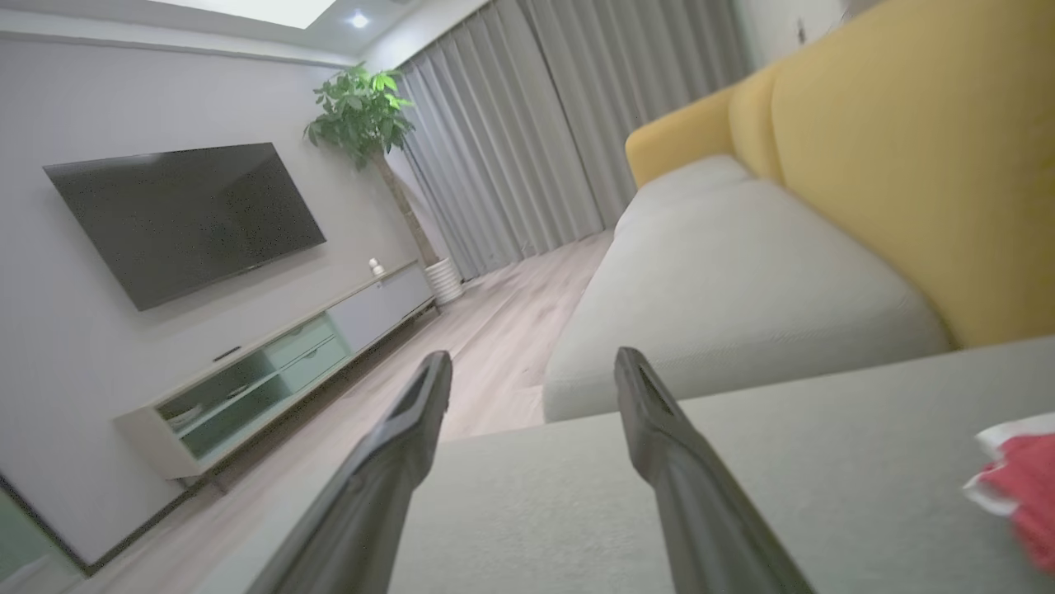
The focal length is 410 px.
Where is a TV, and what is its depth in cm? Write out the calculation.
Pixel: (192, 215)
Edge pixels: (90, 240), (285, 166)
Size in the image = √((285 - 90)² + (240 - 166)²) = 209 px
Physical size ≈ 119.8 cm
Depth = focal length · physical size / size in the image = 410 · 119.8 / 209 = 235.0 cm
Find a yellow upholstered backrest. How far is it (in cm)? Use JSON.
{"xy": [913, 100], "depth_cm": 45.4}
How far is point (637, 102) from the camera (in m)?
3.309
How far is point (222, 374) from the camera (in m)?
1.957
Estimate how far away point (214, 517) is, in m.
1.605
